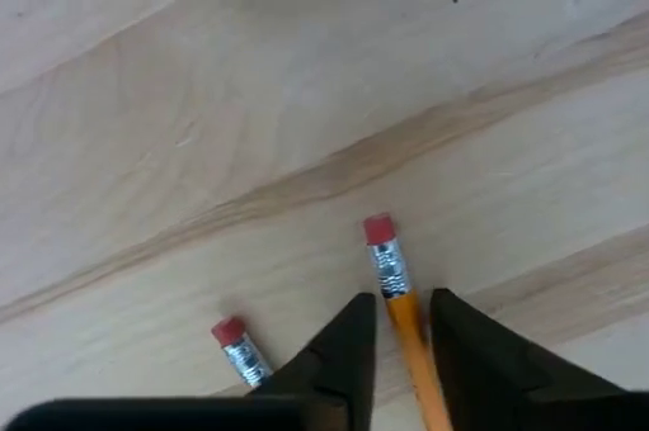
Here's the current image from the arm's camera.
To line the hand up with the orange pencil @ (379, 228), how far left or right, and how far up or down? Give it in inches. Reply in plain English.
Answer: That's 0.2 in left and 0.9 in up.
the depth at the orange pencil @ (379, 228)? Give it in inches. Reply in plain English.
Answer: About 3.9 in.
